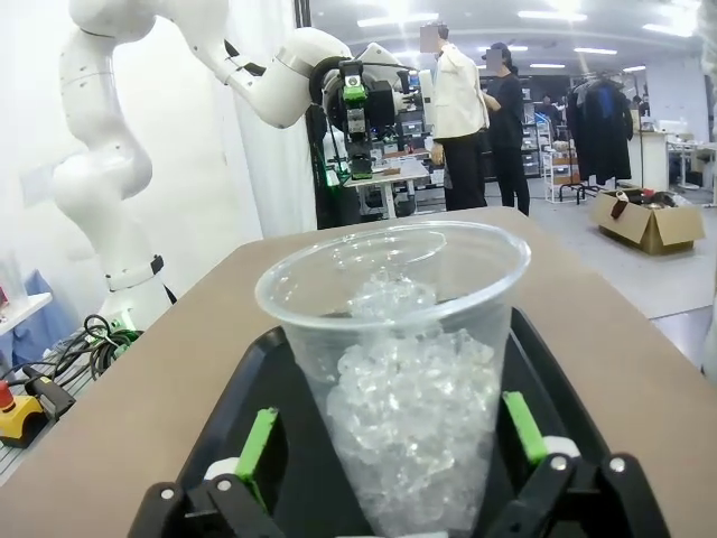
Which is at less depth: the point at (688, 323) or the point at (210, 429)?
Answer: The point at (210, 429).
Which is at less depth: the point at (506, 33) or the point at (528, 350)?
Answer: The point at (528, 350).
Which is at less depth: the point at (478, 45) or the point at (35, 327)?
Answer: The point at (35, 327).
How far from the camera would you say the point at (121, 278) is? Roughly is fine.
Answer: About 0.7 m.
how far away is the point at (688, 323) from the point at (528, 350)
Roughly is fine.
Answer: About 2.2 m.
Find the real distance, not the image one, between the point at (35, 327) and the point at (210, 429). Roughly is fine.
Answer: About 2.1 m.
